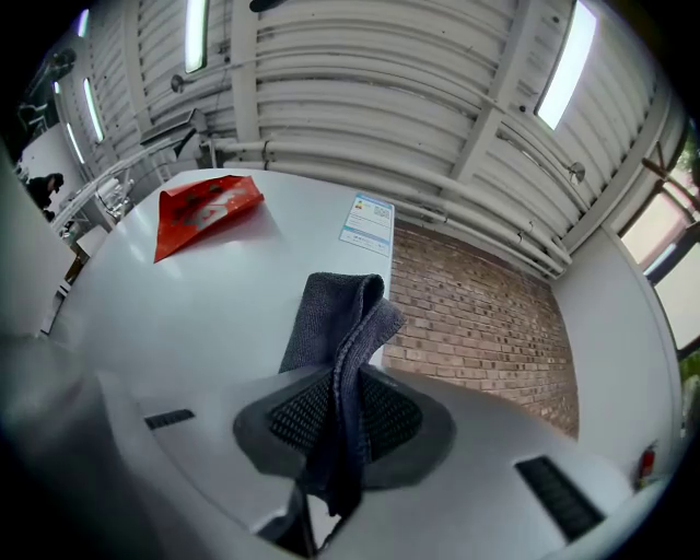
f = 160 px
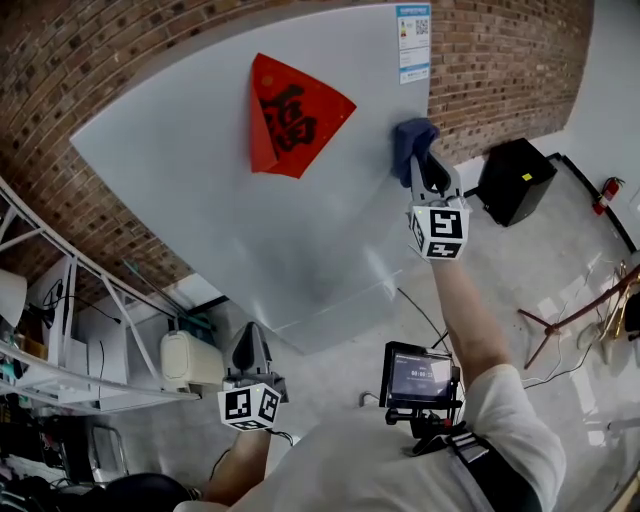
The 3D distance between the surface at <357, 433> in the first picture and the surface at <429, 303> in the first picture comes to 37.3 in.
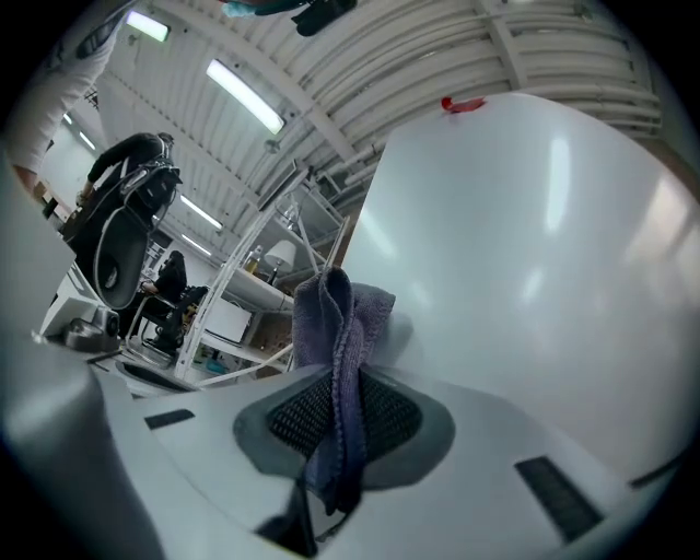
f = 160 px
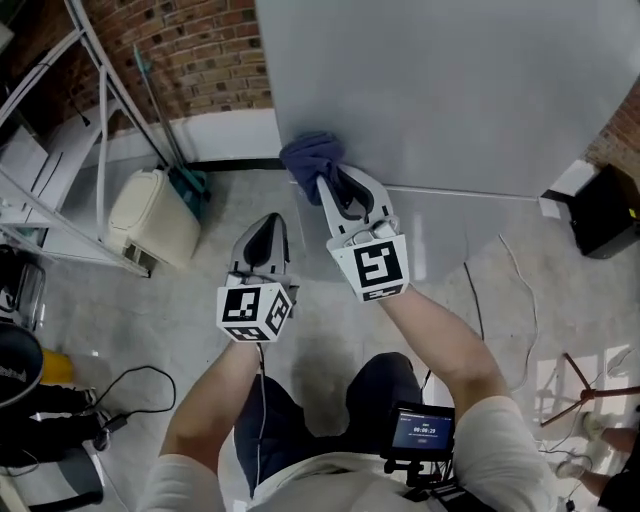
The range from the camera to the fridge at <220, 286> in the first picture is 5.2 in.
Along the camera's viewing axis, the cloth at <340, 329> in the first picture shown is 4.4 in out.
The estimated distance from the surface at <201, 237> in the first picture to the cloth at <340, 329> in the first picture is 7.5 in.
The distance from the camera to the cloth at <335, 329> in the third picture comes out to 4.2 in.
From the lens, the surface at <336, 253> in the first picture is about 7.1 in away.
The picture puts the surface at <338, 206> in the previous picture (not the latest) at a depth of 84.3 in.
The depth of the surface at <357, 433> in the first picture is 3.5 in.
